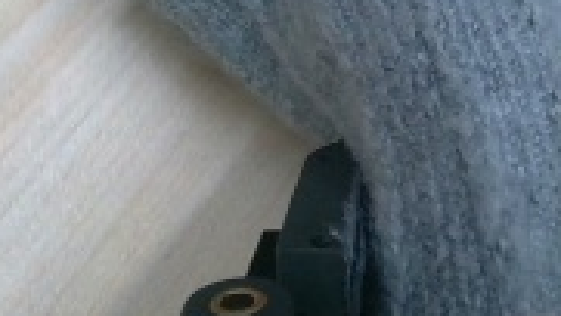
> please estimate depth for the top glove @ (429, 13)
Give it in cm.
8.5 centimetres
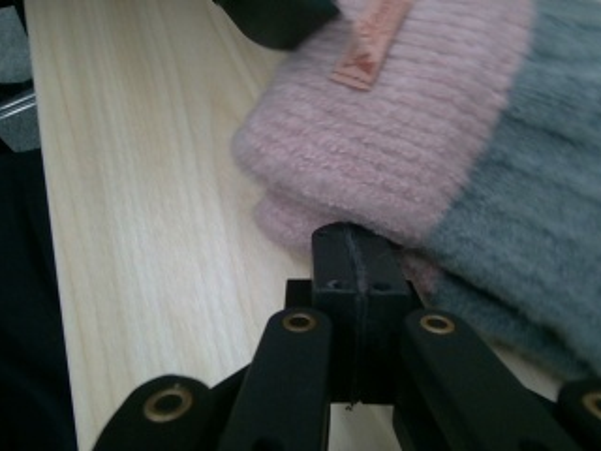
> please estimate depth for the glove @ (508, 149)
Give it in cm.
9.9 centimetres
